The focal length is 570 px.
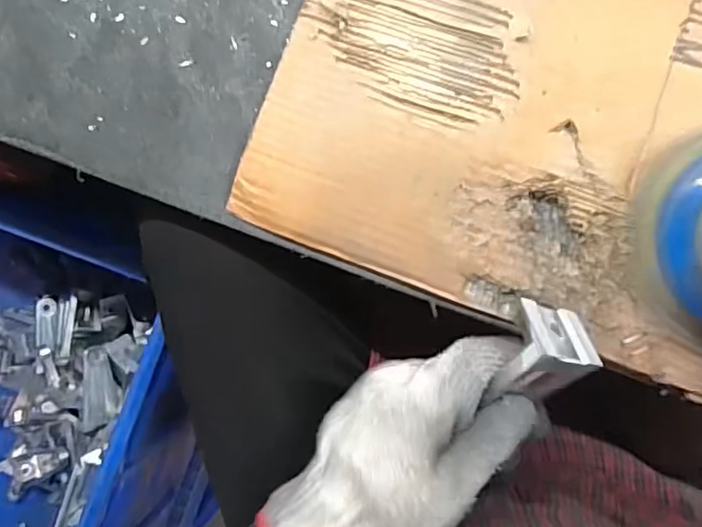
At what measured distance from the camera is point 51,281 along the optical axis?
2.656 ft

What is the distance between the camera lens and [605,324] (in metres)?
0.32

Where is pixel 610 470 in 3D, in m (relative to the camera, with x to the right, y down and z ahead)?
(0.190, 0.147, 0.441)

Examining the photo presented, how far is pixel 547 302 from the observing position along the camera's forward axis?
32.7 cm

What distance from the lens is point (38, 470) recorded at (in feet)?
2.60

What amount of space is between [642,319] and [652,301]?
1.1cm

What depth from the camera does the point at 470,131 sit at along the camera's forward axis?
0.32m

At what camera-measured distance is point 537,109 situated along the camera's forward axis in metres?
0.32

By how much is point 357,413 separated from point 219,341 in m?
0.15

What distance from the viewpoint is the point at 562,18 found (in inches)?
12.45

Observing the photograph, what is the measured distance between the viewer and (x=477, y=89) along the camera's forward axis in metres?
0.33

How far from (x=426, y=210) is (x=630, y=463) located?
0.27m

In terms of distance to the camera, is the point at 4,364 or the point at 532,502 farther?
the point at 4,364

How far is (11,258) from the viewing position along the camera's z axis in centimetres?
87.0

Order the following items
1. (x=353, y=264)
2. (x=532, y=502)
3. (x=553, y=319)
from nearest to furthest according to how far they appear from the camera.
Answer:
(x=553, y=319) < (x=353, y=264) < (x=532, y=502)

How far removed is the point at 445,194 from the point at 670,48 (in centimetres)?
15.1

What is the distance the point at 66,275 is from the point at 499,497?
2.222 feet

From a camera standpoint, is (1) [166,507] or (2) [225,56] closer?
(2) [225,56]

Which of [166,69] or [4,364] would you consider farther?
[4,364]

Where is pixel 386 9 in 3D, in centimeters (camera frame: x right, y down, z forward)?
(2.2, -15.4, 33.0)

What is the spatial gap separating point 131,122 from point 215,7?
0.09 meters

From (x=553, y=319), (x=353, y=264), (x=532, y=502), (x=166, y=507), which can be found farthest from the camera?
(x=166, y=507)

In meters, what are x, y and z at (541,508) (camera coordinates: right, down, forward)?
(0.119, 0.150, 0.380)
